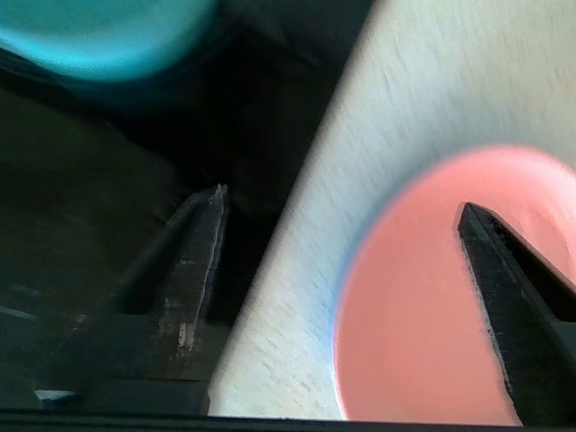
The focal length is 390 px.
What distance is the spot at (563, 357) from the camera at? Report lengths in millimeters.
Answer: 64 mm
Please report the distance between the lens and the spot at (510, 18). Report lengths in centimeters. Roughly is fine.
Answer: 23 cm
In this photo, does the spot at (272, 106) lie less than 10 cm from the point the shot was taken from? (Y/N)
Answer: N
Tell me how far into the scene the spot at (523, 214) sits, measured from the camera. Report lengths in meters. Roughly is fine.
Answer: 0.24 m
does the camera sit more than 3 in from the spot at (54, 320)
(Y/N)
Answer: Y
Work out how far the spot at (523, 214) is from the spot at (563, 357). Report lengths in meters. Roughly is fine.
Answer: 0.21 m
